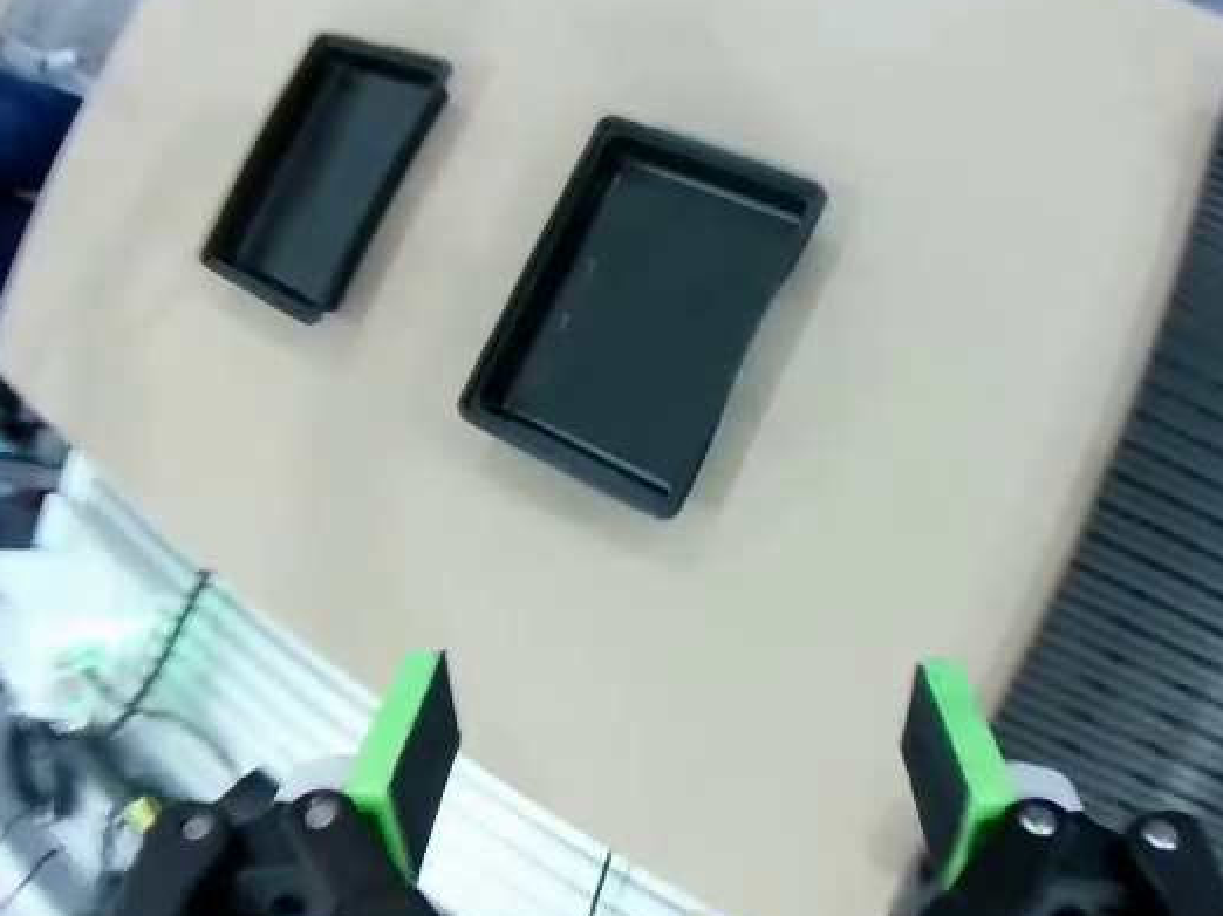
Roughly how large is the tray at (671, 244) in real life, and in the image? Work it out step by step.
Physical span: about 19.0 cm
Edge pixels: (563, 468), (721, 151)
Span in pixels = sqrt((721 - 563)^2 + (468 - 151)^2) = 354 px
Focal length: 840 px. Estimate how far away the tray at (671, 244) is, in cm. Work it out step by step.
Depth = focal length * physical span / span in pixels = 840 * 19.0 / 354 = 45.1 cm
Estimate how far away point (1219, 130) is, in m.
0.359
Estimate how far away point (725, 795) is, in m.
0.419
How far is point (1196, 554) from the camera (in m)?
0.347
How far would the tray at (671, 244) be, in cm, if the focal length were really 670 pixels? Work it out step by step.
Depth = focal length * physical span / span in pixels = 670 * 19.0 / 354 = 36.0 cm
